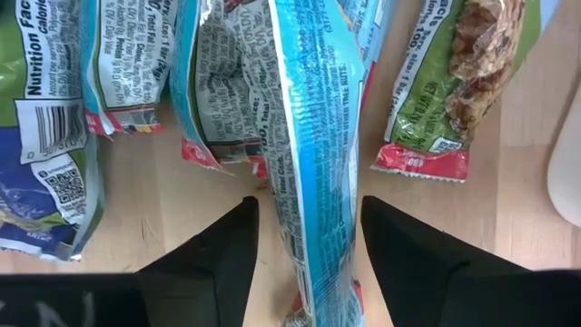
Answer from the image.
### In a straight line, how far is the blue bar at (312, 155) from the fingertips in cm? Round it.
5 centimetres

